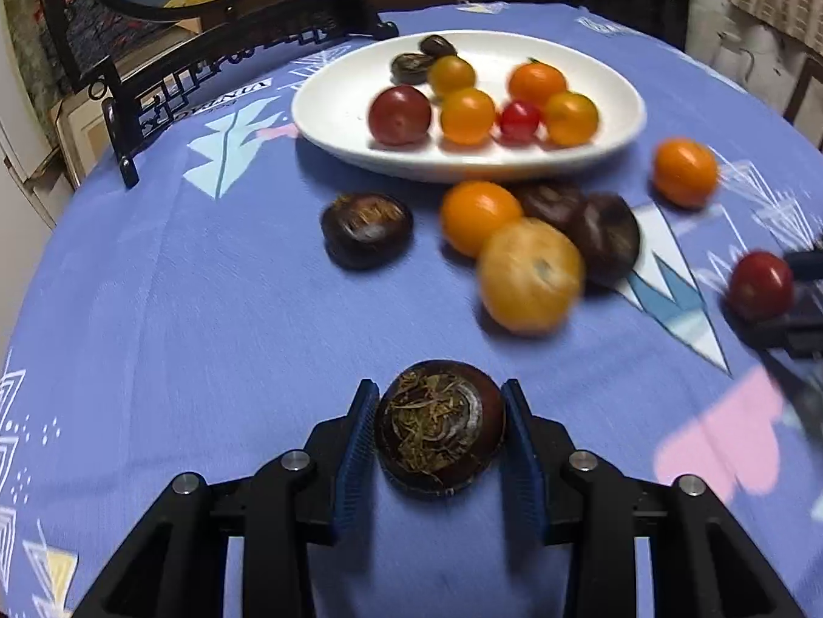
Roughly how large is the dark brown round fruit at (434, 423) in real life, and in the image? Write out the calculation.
Actual size ≈ 3.7 cm
Edges: (387, 390), (490, 463)
Size in pixels = √((490 − 387)² + (463 − 390)²) = 126 px
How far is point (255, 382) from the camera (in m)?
0.140
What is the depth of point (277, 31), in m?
0.352
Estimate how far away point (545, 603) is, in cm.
8.6
